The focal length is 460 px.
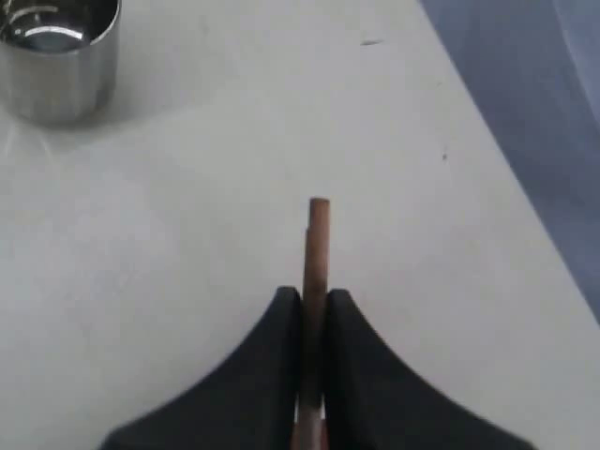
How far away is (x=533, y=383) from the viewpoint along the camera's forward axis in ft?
1.184

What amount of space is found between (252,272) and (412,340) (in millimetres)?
127

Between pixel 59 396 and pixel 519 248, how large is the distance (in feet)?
1.140

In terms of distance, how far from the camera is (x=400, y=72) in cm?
38.7

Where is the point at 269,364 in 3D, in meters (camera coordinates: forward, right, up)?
(0.079, -0.005, -0.027)

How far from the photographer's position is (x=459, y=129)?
1.300ft

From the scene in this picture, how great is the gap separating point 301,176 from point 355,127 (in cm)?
6.4

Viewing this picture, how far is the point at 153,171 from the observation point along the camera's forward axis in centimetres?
28.9

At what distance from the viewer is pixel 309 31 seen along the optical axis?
1.186 feet

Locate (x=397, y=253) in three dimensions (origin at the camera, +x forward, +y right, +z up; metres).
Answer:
(0.344, 0.074, -0.035)

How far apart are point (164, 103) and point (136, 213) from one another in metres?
0.076

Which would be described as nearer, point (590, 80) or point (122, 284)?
point (122, 284)

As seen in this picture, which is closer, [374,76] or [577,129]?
[374,76]

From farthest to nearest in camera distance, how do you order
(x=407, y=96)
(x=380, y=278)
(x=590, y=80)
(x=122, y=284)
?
(x=590, y=80) > (x=407, y=96) > (x=380, y=278) > (x=122, y=284)

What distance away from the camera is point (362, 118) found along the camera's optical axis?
36.1 cm

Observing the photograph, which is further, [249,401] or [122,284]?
[122,284]

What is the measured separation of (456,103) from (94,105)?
28.8cm

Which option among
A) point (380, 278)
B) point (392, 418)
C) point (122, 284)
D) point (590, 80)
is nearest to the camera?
point (392, 418)

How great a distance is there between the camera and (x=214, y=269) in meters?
0.289

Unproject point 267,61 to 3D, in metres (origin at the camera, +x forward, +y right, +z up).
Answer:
(0.340, -0.023, 0.107)

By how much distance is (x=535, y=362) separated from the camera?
0.367 meters

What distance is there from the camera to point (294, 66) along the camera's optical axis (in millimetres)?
349

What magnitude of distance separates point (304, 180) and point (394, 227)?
0.259 feet
